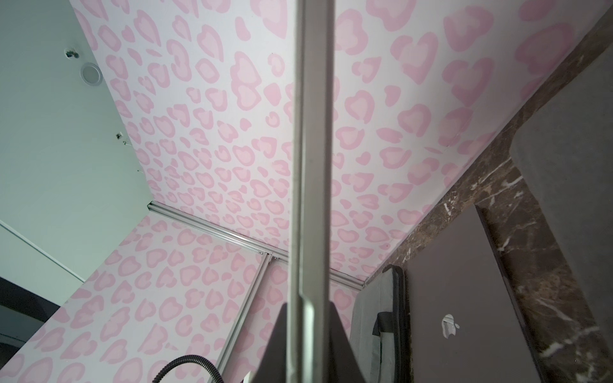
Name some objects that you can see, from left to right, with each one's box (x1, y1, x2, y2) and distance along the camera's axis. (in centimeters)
gray fabric mat: [350, 269, 395, 383], 56.2 cm
gray fabric case: [350, 267, 408, 383], 46.2 cm
gray laptop: [406, 206, 544, 383], 29.5 cm

